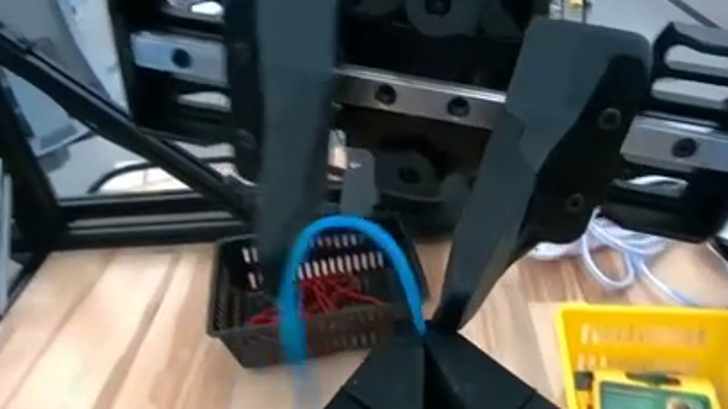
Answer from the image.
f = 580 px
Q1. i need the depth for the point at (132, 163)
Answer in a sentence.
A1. The point at (132, 163) lies at roughly 71.0 cm from the camera.

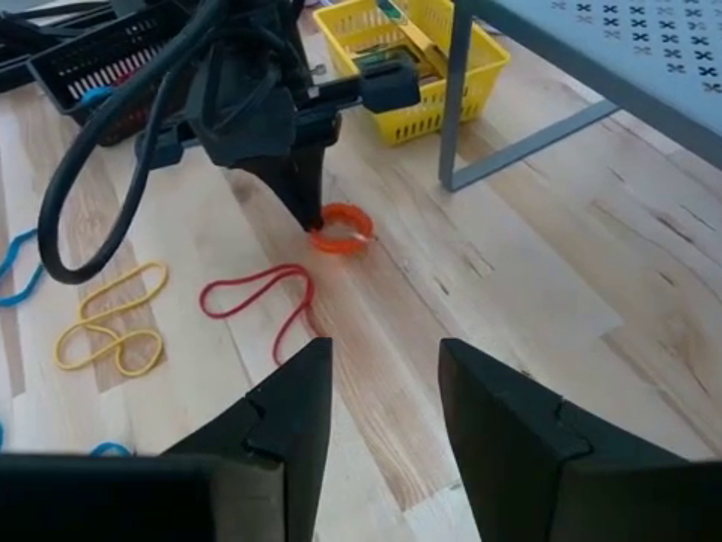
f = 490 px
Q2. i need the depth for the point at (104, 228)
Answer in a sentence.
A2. The point at (104, 228) lies at roughly 38.1 cm from the camera.

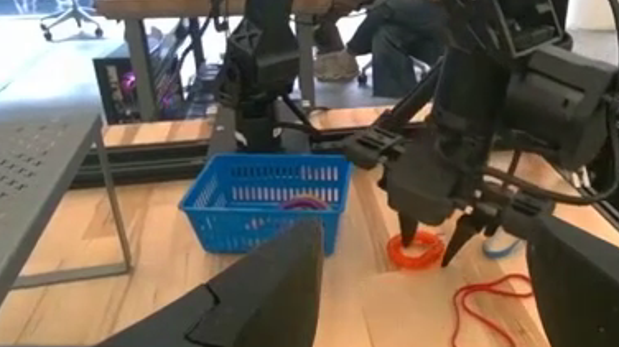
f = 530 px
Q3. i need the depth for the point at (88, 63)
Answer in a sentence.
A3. The point at (88, 63) lies at roughly 385.2 cm from the camera.

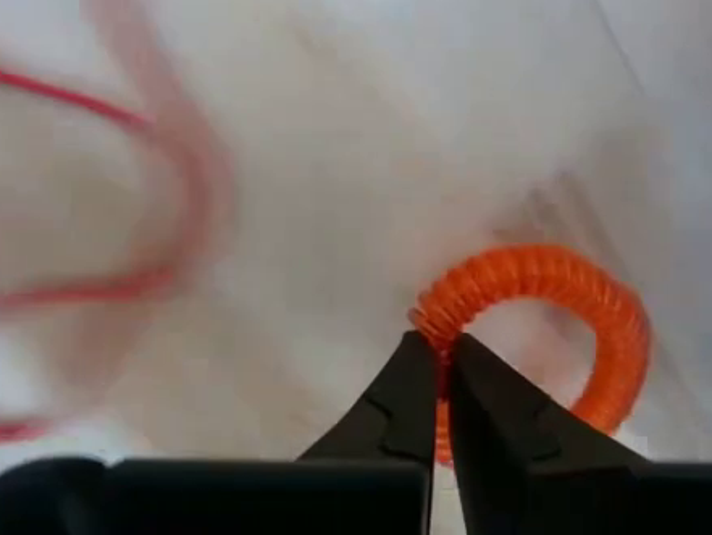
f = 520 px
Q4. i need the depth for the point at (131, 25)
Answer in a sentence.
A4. The point at (131, 25) lies at roughly 9.3 cm from the camera.

